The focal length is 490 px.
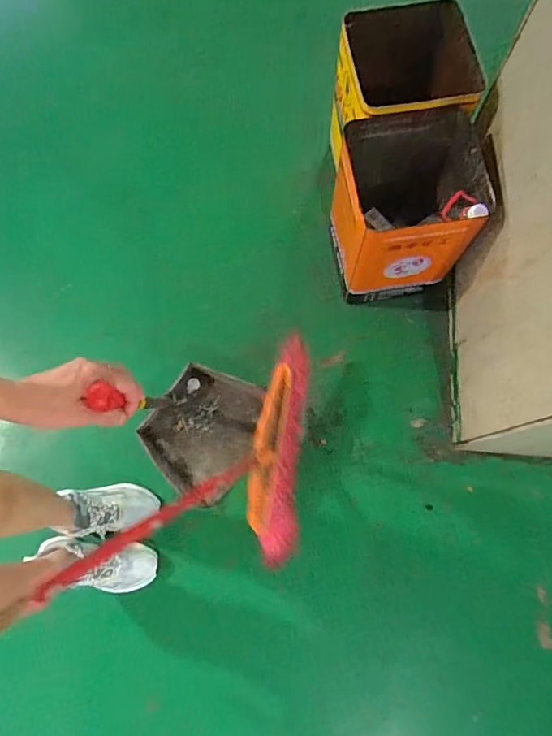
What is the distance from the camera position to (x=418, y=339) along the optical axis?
42.90 inches

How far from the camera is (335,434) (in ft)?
3.55

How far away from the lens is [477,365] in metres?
0.92

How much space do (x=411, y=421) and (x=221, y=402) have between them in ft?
1.38

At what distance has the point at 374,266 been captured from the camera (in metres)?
0.94

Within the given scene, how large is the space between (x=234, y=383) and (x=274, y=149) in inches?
19.79

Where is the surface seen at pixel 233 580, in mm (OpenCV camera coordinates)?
(-92, 457, 1054)

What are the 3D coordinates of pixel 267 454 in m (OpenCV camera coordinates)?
(-0.016, 0.167, 0.944)

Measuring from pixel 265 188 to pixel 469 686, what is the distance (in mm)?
1093

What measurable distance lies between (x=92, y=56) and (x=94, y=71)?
35 mm

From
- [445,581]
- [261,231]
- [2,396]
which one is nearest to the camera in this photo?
[2,396]

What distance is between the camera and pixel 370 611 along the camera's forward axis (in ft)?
3.37

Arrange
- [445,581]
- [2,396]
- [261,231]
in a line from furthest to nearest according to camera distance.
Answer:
[261,231], [445,581], [2,396]

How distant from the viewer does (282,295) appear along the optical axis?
3.853ft

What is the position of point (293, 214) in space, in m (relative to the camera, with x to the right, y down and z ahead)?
(0.039, -0.341, 1.086)

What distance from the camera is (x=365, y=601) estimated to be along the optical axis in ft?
3.39

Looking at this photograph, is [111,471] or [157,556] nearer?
[157,556]

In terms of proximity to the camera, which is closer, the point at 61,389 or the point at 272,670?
the point at 61,389

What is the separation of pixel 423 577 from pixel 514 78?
91.7 centimetres

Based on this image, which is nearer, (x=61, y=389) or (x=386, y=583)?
(x=61, y=389)

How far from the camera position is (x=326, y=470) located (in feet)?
3.49

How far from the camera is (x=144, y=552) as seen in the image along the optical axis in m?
1.05

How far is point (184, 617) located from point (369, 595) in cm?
41.1
